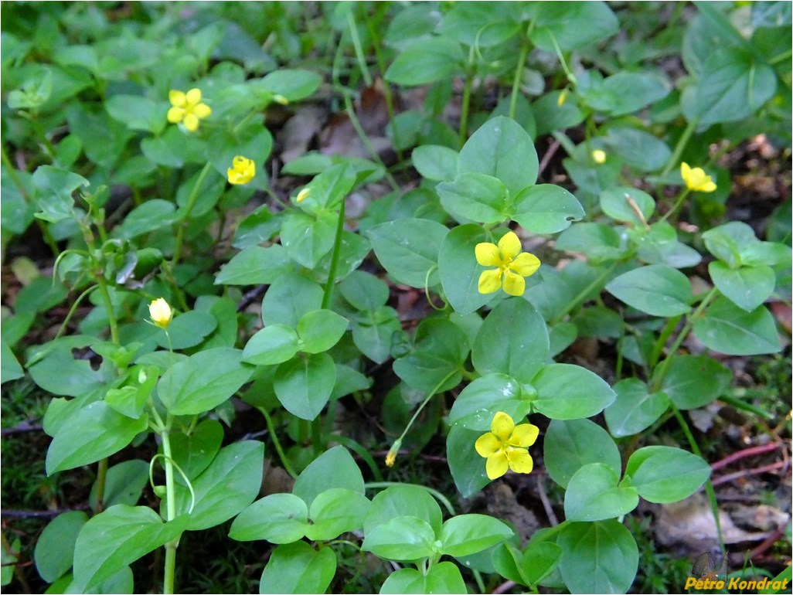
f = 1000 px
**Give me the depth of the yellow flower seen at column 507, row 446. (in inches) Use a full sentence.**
The yellow flower seen at column 507, row 446 sits 9.2 in from the camera.

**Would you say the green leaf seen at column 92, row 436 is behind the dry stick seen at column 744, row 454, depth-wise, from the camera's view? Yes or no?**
no

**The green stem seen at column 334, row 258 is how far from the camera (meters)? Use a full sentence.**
From where the picture was taken, the green stem seen at column 334, row 258 is about 0.262 m away.

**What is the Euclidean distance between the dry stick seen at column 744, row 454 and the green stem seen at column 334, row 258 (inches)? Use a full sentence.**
The actual distance between the dry stick seen at column 744, row 454 and the green stem seen at column 334, row 258 is close to 5.4 in.

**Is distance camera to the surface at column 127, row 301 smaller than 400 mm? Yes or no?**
yes

